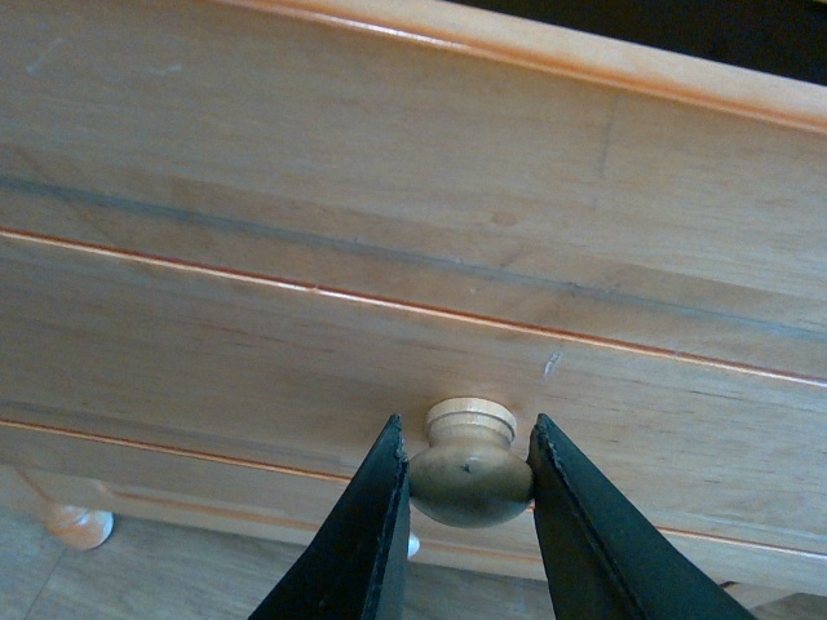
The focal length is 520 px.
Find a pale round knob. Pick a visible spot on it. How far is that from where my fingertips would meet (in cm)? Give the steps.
Where the fingertips would meet: at (455, 431), depth ≈ 10.0 cm
Pale round knob: at (469, 483), depth ≈ 8.8 cm
Forward = object depth − fingertip depth = 8.8 − 10.0 = -1.2 cm
Right of the fingertips ≈ 0.2 cm
Down from the fingertips ≈ 0.6 cm
Total distance = √(forward² + right² + down²) = √((-1.2)² + 0.2² + 0.6²) = 1.4 cm
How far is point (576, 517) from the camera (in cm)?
7.3
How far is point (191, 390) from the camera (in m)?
0.112
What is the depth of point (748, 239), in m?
0.067
